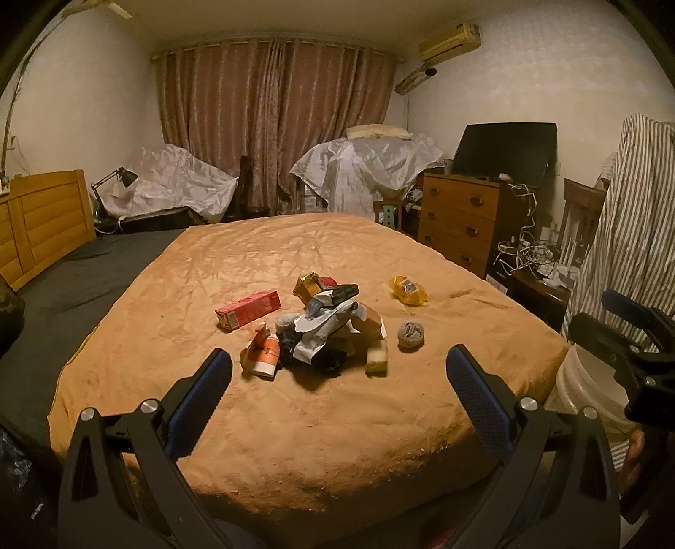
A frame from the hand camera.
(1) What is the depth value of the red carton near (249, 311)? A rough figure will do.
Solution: 0.48m
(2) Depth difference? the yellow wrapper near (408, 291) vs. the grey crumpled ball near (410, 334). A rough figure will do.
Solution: 0.14m
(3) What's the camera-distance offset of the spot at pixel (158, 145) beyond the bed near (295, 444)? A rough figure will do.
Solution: 1.65m
